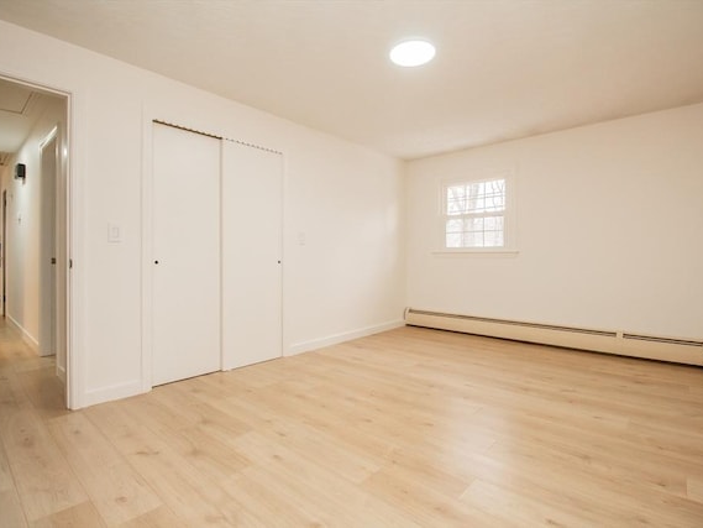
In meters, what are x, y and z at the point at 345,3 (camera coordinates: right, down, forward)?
(-0.04, -1.49, 2.07)

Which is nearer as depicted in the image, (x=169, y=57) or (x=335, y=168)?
(x=169, y=57)

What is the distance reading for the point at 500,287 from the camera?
4747 mm

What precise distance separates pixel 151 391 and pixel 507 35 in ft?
11.8

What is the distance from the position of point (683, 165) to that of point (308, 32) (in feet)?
12.4

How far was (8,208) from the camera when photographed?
5.55 metres

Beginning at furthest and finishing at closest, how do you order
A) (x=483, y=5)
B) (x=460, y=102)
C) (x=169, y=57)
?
(x=460, y=102), (x=169, y=57), (x=483, y=5)

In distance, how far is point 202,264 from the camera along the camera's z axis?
3.19m

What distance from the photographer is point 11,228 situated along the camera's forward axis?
512 cm

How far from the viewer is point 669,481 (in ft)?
5.61

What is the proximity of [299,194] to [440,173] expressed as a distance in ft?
7.64

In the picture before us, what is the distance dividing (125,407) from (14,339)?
127 inches

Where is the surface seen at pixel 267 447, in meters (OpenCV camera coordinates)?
(-0.47, 1.01, 1.99)

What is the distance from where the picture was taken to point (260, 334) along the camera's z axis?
3.64 m

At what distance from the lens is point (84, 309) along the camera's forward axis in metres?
2.51

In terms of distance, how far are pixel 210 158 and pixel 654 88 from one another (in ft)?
12.9

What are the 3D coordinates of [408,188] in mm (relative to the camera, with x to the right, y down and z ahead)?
(880, -1176, 5687)

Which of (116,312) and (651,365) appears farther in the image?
(651,365)

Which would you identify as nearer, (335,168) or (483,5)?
(483,5)

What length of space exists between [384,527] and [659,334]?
149 inches

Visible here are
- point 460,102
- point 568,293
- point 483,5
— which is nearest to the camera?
point 483,5

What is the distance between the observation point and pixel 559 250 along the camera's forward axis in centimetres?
432

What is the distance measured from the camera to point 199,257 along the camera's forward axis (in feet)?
10.4
